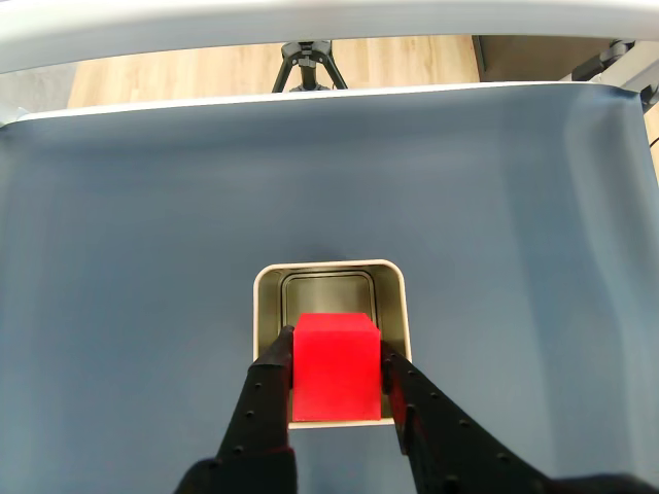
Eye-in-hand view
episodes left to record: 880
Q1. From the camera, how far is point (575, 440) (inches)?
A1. 8.4 inches

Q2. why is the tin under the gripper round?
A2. It isn't round, it's square-ish with rounded corners.

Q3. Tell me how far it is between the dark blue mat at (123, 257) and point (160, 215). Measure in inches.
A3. 2.1 inches

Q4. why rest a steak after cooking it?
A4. Resting lets the juices settle so less runs out when you cut it.

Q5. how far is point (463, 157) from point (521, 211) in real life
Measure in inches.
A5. 3.0 inches

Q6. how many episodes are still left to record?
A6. There are 880 episodes left to record.

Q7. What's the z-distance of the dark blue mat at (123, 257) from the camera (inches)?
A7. 9.5 inches

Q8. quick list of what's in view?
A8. Red block, metal tin, gripper fingers, blue-grey surface, black tripod-like legs, wood floor

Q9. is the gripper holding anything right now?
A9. Yes, it has a red block between its fingers.

